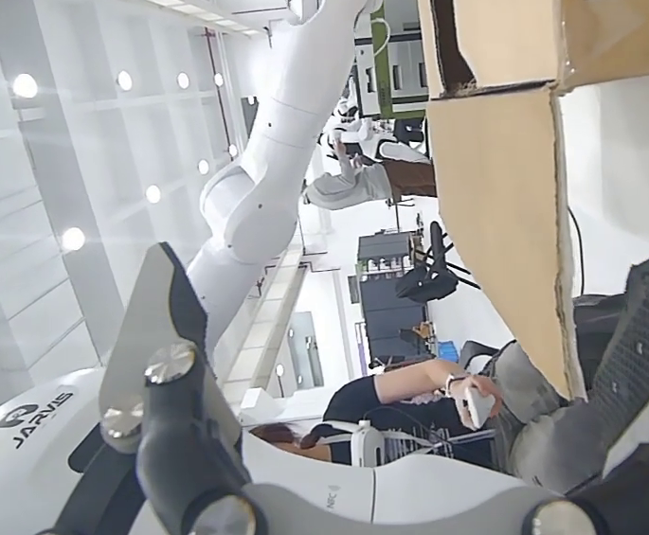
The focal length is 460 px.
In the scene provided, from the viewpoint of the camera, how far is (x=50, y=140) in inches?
193.77

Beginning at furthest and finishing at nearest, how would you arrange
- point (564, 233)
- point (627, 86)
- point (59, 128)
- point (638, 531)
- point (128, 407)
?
point (59, 128) > point (627, 86) > point (564, 233) > point (128, 407) > point (638, 531)

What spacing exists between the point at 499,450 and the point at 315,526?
1154 millimetres

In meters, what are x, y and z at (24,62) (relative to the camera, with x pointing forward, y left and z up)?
(4.747, 2.953, 2.007)

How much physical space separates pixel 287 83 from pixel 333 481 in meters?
0.409

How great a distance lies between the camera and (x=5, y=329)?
15.281 feet

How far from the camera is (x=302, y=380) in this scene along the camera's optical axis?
7066mm

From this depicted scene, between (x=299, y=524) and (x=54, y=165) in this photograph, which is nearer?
(x=299, y=524)

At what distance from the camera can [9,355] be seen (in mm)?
4767

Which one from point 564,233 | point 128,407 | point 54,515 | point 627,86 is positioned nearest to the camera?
point 128,407

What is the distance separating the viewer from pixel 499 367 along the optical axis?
1074 millimetres

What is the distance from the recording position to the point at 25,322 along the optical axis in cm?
476.1

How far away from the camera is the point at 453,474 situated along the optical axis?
471 mm

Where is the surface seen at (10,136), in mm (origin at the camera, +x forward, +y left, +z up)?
(4613, 2922, 1215)

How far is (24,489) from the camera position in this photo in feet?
1.360

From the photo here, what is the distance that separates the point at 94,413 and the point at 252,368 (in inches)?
255.09

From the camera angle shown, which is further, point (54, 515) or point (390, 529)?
point (54, 515)

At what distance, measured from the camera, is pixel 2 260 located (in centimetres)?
455.7

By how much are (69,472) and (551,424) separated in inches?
33.00

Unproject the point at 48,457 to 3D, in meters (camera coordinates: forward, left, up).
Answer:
(0.435, 0.232, -0.161)

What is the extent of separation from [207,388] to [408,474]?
0.445 meters

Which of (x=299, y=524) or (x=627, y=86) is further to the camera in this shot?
(x=627, y=86)
